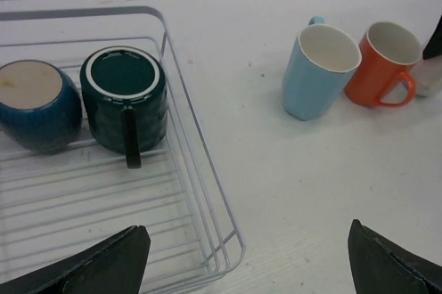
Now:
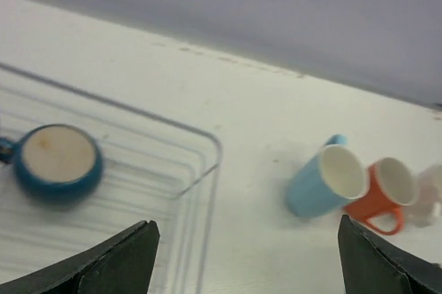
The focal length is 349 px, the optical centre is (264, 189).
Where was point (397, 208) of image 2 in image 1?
[404, 71]
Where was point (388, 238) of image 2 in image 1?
[409, 114]
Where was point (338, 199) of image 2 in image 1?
[334, 77]
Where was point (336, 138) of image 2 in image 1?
[313, 20]
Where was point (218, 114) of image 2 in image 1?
[187, 49]
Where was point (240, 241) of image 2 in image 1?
[251, 162]
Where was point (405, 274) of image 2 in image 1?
on the gripper
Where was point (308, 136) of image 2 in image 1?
[289, 41]
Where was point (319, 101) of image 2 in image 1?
[289, 3]
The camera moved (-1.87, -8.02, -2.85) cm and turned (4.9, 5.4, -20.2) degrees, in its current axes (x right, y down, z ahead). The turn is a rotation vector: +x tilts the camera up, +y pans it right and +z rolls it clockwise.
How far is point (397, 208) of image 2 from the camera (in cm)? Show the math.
Match in image 1: (404, 71)
Lens distortion: small
With the camera's turn undone = (404, 71) rotated by (-4.9, -5.4, 20.2) degrees = (390, 153)
Shift in y = 153 - 208 = -55 px
Pixels from centre = 153 - 189 = -36 px
Depth = (focal length × move down - pixels from centre × move ahead) / shift = (349 × (-8.02) - (-36) × (-2.85)) / (-55) = (-2798.98 - 102.6) / (-55) = -2901.58 / (-55) = 52.8 cm
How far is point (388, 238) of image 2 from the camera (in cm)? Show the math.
Match in image 1: (409, 114)
Lens distortion: small
With the camera's turn undone = (409, 114) rotated by (-4.9, -5.4, 20.2) degrees = (382, 193)
Shift in y = 193 - 238 = -45 px
Pixels from centre = 193 - 189 = 4 px
Depth = (focal length × move down - pixels from centre × move ahead) / shift = (349 × (-8.02) - 4 × (-2.85)) / (-45) = (-2798.98 - (-11.4)) / (-45) = -2787.58 / (-45) = 61.9 cm
